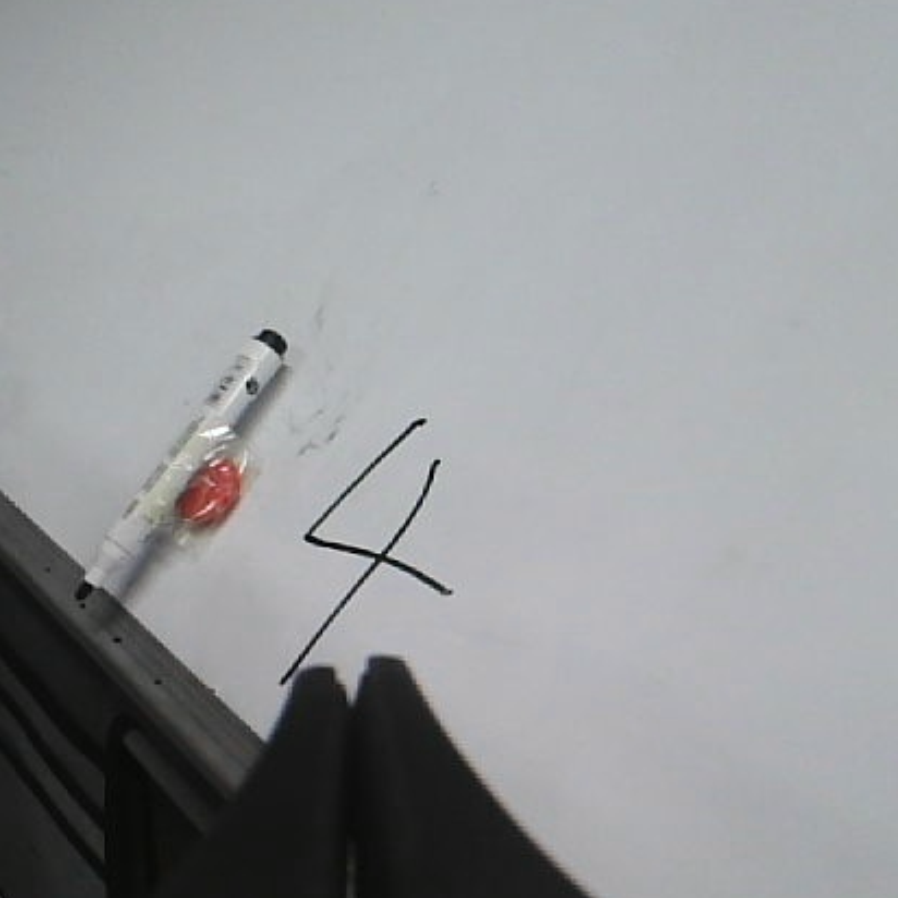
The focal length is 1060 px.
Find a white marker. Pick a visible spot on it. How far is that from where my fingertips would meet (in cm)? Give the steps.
Where the fingertips would meet: at (361, 742), depth ~ 11.7 cm
White marker: at (247, 378), depth ~ 42.0 cm
Ahead = object depth - fingertip depth = 42.0 - 11.7 = 30.3 cm
Right of the fingertips ~ -4.3 cm
Down from the fingertips ~ -6.1 cm
Straight-line distance = sqrt(ahead**2 + right**2 + down**2) = sqrt(30.3**2 + (-4.3)**2 + (-6.1)**2) = 31.2 cm
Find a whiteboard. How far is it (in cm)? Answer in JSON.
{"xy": [674, 225], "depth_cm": 37.0}
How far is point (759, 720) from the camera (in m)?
0.276
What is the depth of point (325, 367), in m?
0.429
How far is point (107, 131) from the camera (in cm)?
62.5
